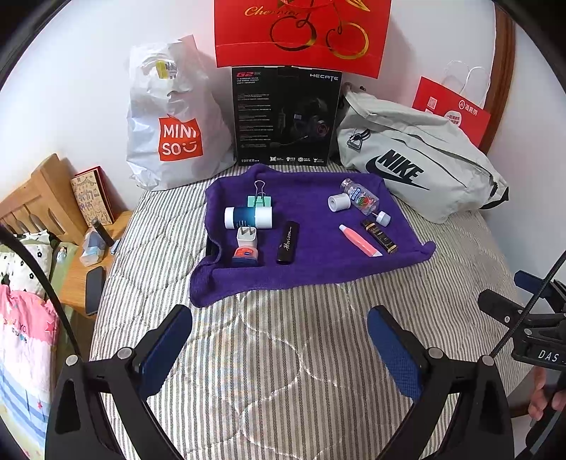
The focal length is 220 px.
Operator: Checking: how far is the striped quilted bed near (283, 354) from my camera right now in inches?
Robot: 9.5 in
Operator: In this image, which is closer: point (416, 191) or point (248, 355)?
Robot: point (248, 355)
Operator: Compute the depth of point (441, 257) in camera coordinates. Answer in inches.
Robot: 13.1 in
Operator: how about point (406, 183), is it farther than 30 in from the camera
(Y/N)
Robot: N
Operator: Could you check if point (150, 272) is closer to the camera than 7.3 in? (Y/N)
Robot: N
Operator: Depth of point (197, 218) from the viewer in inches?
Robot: 14.8 in
